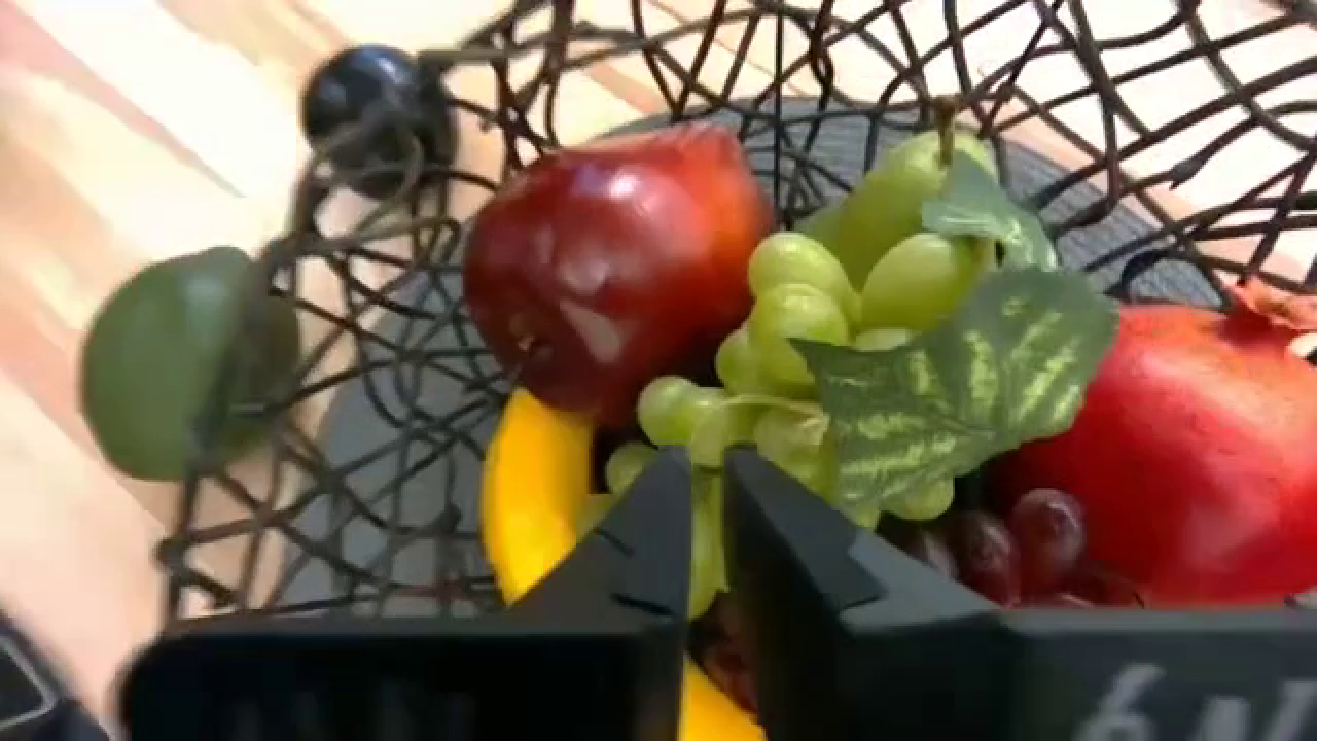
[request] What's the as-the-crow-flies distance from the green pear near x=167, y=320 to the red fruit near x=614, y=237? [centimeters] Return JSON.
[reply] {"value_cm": 17.9}
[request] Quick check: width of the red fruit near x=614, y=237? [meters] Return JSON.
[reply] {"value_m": 0.078}
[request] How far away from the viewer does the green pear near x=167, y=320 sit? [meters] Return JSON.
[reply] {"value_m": 0.227}
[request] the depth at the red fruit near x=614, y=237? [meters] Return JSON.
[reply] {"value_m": 0.143}
